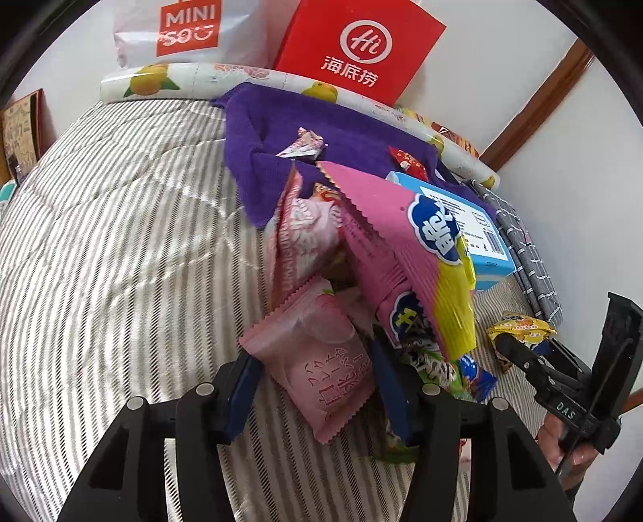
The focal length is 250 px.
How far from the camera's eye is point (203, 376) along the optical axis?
108 millimetres

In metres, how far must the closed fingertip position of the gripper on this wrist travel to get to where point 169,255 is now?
0.10

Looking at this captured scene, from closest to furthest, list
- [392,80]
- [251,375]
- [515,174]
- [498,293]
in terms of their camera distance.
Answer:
[251,375], [498,293], [392,80], [515,174]

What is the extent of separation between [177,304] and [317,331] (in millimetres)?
80

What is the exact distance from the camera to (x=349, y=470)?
0.352ft

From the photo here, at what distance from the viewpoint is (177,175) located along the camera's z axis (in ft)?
0.56

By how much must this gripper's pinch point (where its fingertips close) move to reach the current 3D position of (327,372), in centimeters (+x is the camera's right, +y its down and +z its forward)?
(0.5, 0.6, -2.7)

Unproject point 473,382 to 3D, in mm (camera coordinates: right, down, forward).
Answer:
(114, 76, 143)

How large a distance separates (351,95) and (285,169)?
0.828 ft

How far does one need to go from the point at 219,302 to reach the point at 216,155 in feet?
0.49

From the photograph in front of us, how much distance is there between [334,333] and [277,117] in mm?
296

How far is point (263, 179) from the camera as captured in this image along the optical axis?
0.15 metres

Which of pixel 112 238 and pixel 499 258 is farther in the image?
pixel 499 258

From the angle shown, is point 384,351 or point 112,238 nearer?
point 384,351

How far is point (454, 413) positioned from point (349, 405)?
0.179 ft

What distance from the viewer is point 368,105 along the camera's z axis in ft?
1.02

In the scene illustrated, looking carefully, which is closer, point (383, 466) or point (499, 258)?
point (383, 466)

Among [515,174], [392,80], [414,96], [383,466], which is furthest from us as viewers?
[515,174]

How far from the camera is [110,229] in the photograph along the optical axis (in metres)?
0.12

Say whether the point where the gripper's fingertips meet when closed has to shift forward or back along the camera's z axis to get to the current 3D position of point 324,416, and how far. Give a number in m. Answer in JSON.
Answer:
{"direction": "back", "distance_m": 0.027}

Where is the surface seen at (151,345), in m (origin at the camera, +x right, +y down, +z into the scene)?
(-0.085, 0.034, 0.104)

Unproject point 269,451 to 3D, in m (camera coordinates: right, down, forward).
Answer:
(-0.023, 0.086, 0.100)

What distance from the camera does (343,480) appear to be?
103 mm

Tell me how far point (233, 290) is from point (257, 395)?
0.06m

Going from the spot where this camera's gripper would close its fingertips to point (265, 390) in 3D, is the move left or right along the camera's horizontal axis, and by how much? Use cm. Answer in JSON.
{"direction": "left", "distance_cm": 2.6}

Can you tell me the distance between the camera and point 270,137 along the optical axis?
23.6 centimetres

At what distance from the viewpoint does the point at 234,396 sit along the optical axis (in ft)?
0.24
